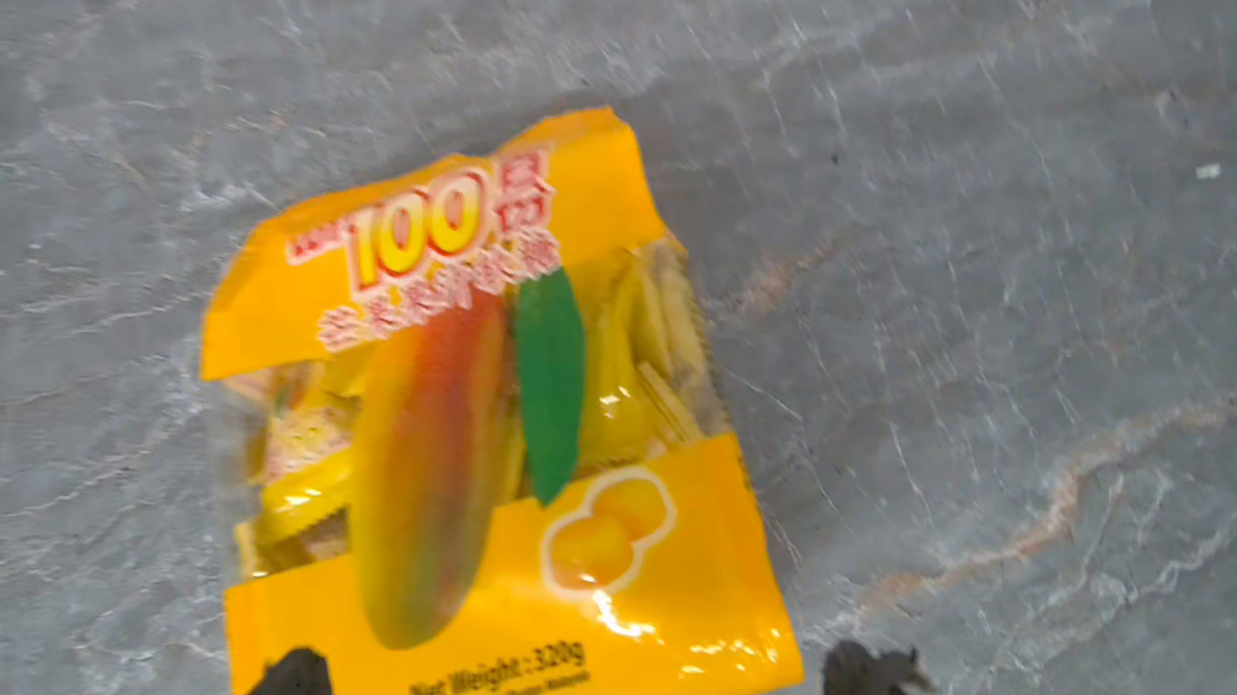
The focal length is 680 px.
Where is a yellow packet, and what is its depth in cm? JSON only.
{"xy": [519, 627], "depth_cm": 16.5}
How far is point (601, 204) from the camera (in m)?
0.19
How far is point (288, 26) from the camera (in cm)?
27.2
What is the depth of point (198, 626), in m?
0.23
